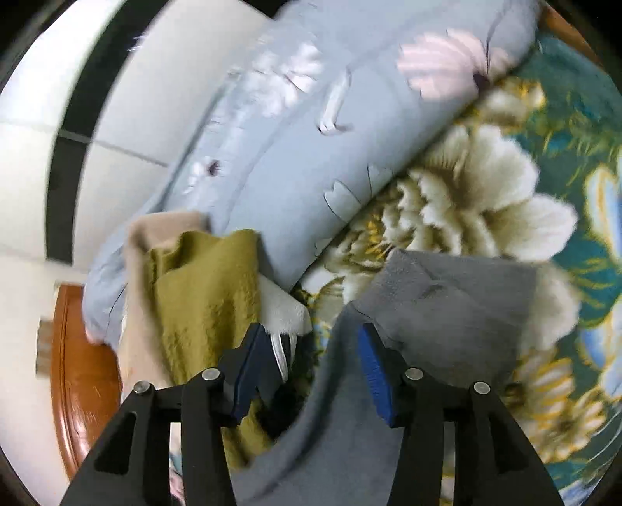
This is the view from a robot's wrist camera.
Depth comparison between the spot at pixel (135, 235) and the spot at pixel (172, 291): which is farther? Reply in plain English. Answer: Of the pair the spot at pixel (135, 235) and the spot at pixel (172, 291), the one farther out is the spot at pixel (135, 235).
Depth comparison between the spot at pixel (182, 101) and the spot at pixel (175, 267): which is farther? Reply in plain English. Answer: Of the pair the spot at pixel (182, 101) and the spot at pixel (175, 267), the one farther out is the spot at pixel (182, 101).
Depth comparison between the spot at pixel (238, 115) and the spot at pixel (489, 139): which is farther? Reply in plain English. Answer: Of the pair the spot at pixel (238, 115) and the spot at pixel (489, 139), the one farther out is the spot at pixel (238, 115).
